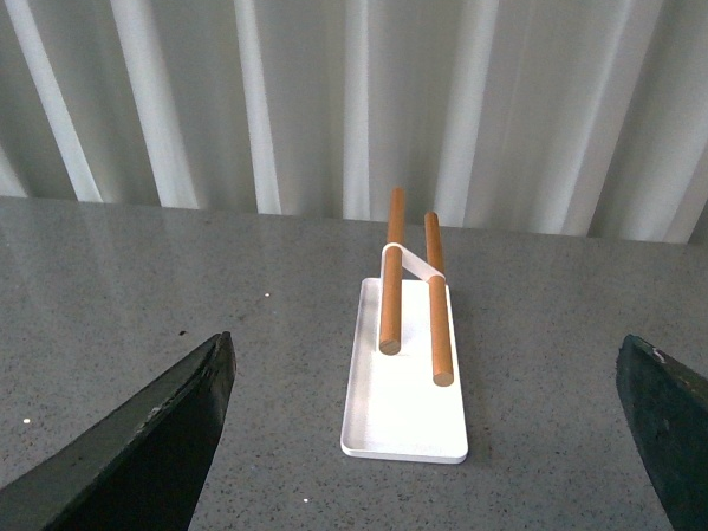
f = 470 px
In the robot's wrist image, does the tool tip move up or down to aim at the white tray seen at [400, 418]?
Answer: down
Along the approach vector, what's the offset from the TCP to the white tray in inches?
Answer: 8.3
